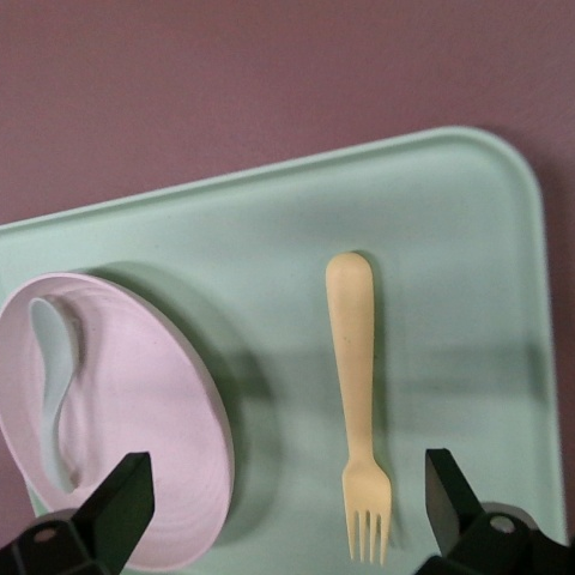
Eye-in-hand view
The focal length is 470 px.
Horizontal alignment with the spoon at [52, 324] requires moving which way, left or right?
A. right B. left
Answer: B
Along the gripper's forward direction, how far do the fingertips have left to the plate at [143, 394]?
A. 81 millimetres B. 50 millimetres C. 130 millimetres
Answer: C
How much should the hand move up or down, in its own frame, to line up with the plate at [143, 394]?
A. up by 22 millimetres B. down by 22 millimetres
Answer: B
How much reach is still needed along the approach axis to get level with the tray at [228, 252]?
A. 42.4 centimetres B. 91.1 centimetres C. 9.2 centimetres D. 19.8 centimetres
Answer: C
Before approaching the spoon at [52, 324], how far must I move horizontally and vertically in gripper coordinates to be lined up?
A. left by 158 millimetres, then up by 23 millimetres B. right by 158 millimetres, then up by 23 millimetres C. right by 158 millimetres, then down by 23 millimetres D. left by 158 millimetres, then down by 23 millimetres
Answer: A
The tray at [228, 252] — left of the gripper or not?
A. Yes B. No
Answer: A
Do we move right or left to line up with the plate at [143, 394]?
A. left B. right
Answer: A
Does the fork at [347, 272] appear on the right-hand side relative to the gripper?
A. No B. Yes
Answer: B
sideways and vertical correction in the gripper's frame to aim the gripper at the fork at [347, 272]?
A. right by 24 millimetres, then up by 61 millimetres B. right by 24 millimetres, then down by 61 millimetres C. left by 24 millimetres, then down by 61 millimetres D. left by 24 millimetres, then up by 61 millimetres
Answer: A
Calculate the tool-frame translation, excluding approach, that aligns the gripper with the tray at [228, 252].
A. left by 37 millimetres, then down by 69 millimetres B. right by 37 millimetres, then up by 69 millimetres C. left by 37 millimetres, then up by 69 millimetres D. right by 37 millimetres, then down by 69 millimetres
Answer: C
